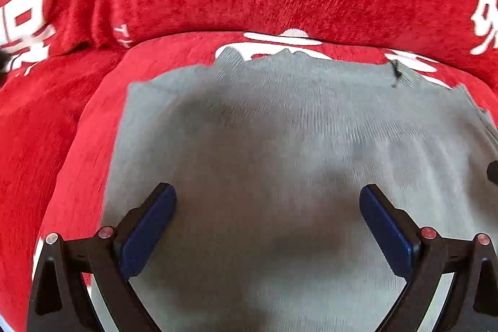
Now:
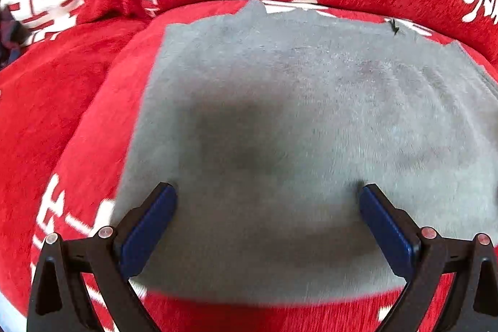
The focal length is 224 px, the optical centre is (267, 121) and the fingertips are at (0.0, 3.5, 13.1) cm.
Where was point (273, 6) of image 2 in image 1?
[256, 42]
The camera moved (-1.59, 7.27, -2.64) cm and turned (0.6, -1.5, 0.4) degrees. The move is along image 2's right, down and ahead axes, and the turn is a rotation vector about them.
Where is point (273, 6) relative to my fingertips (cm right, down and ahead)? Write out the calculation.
Match in image 1: (256, 42)
Lens distortion: too large to triangulate
Estimated depth ≈ 28.9 cm
Right of the camera ≈ 0.8 cm
Down from the camera ≈ -16.3 cm
From the fingertips = (right, down, depth) - fingertips = (0.8, -16.3, 28.9) - (0.0, 3.5, 13.1) = (0.8, -19.8, 15.8) cm
Between the fingers? no
